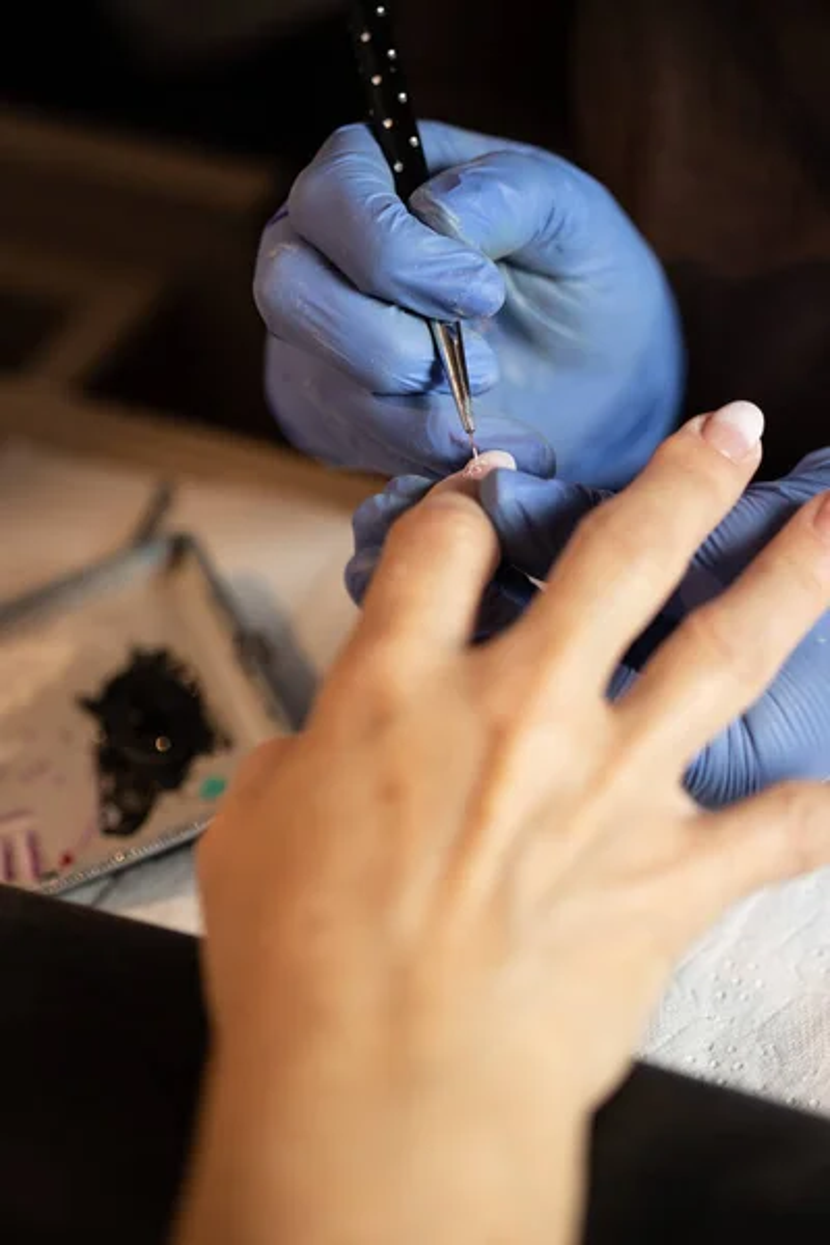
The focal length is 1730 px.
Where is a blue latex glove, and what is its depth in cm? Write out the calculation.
Position in the image: (488, 277)
Opposite edges: (260, 264), (679, 364)
Span in the image = √((679 - 260)² + (364 - 264)²) = 431 px
Actual span ≈ 10.5 cm
Distance from the camera = focal length · actual span / span in the image = 1730 · 10.5 / 431 = 42.1 cm
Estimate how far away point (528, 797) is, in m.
0.307
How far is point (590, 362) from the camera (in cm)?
44.9
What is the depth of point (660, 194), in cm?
47.4
